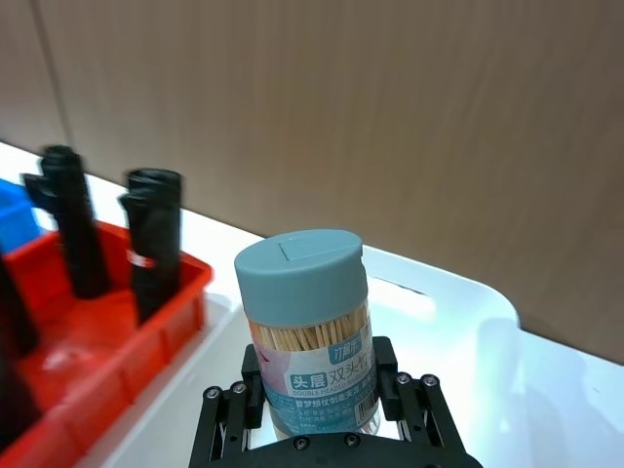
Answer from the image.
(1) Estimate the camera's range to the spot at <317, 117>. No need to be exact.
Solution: Somewhere near 42 cm.
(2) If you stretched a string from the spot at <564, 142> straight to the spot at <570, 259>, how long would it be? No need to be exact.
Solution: Around 12 cm.
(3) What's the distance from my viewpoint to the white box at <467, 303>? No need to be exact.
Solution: About 33 cm.
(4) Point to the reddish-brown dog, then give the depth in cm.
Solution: I can't spot any reddish-brown dog.
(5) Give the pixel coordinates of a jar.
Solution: <307, 322>
